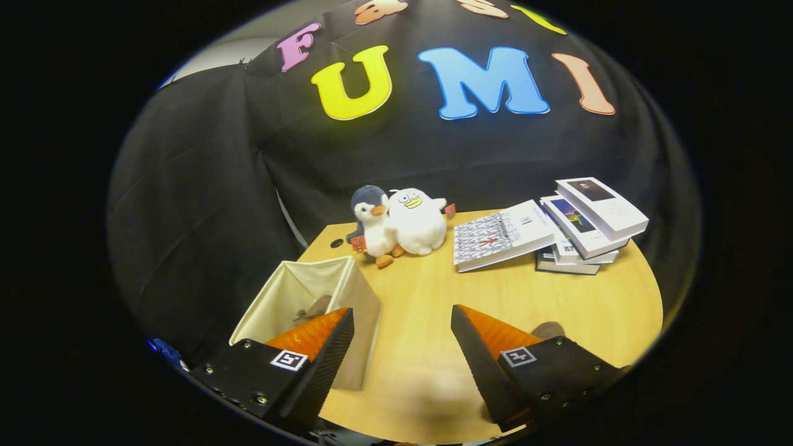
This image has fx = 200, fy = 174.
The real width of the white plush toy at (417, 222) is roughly 15.6 centimetres.
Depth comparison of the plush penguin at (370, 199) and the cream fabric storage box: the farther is the plush penguin.
